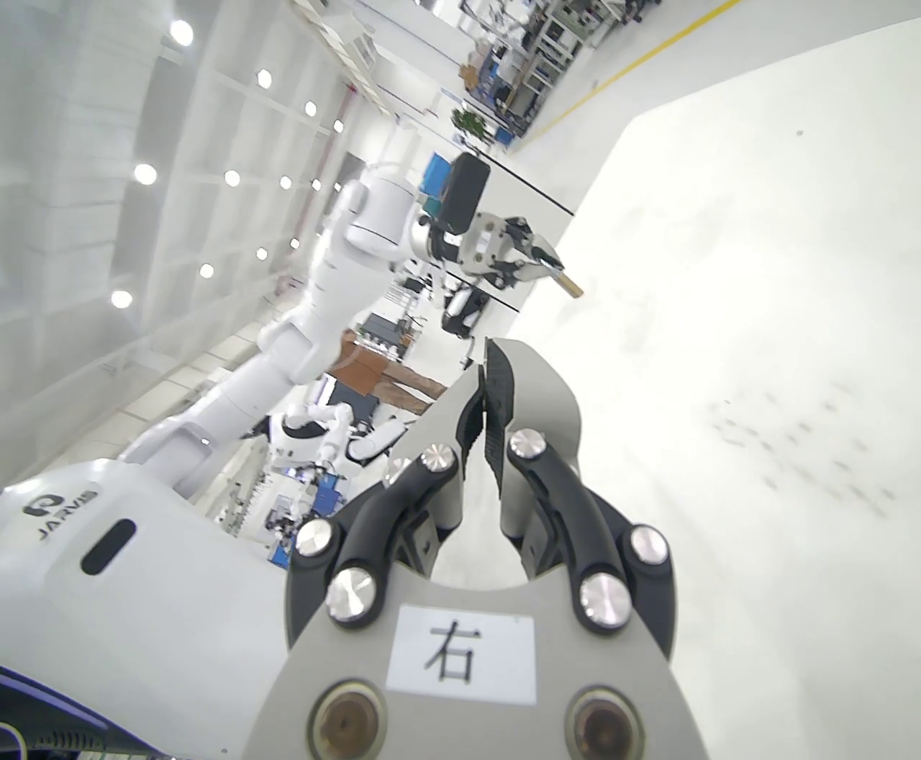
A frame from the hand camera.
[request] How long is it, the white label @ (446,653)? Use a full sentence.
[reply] The longest measurement of the white label @ (446,653) is around 2.3 cm.
